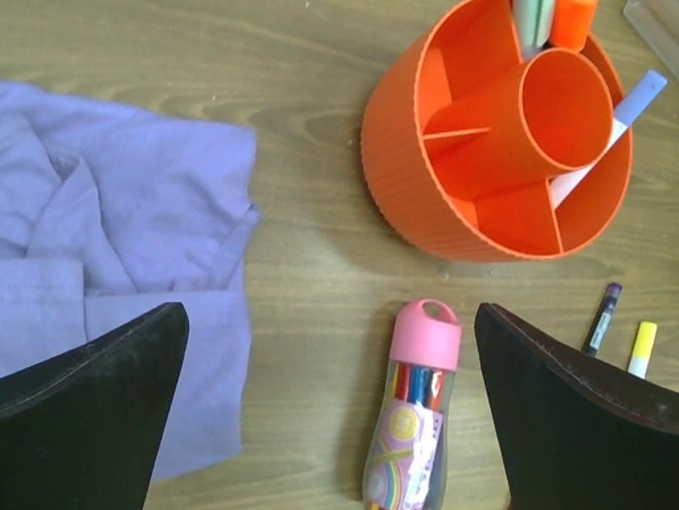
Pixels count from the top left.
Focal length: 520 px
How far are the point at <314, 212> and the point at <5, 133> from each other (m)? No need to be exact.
Approximately 0.17 metres.
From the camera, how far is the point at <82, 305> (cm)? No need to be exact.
Approximately 23 centimetres.
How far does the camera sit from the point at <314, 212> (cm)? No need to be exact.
Approximately 33 centimetres.
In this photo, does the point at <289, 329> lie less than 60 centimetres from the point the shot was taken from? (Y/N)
Y.
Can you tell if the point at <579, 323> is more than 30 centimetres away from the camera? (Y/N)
Y.
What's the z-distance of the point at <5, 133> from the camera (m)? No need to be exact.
Approximately 0.25 metres.
